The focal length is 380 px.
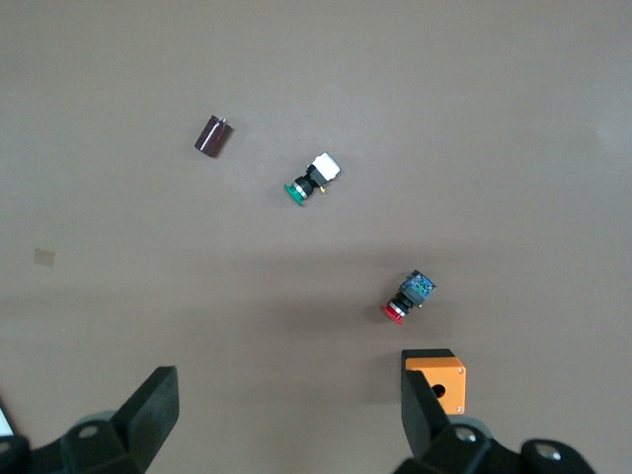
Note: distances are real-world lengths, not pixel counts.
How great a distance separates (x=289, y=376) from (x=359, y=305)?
15.7 cm

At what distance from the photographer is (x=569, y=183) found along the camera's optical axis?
55.1cm

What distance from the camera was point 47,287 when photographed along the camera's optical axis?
58.1 cm

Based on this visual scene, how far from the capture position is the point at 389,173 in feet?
1.811

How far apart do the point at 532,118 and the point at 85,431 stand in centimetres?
61.3

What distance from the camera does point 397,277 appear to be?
57.2 centimetres

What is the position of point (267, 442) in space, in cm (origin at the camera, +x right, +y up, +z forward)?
(-8.3, -32.8, 61.0)

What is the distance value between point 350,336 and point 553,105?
0.445 metres

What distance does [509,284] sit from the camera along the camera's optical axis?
572 mm

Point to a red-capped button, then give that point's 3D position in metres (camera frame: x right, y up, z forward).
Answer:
[407,296], at (0.127, -0.083, 0.548)

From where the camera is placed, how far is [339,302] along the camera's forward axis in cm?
57.9

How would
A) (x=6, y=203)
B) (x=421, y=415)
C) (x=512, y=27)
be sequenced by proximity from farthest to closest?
(x=6, y=203) > (x=512, y=27) > (x=421, y=415)

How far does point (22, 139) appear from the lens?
55.2cm

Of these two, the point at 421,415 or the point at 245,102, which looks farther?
the point at 245,102

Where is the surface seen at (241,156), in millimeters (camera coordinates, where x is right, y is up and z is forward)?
(-111, 118, 552)

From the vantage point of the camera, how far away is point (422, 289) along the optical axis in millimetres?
544

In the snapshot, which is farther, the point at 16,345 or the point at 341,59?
the point at 16,345

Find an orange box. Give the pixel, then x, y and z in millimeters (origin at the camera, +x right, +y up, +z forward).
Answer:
(438, 380), at (168, -198, 531)

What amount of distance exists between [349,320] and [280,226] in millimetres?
176

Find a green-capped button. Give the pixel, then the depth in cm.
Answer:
(310, 181), 53.4 cm

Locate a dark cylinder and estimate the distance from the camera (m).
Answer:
[210,134], 0.524 m
